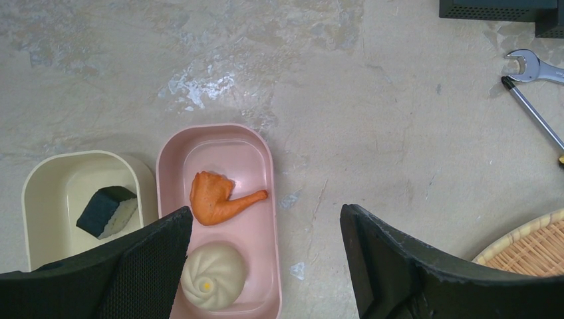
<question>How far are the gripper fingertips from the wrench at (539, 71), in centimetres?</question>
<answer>32.0 cm</answer>
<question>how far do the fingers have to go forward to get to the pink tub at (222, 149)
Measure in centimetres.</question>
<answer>11.8 cm</answer>
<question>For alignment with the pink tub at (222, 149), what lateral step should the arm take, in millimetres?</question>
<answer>left: 55 mm</answer>
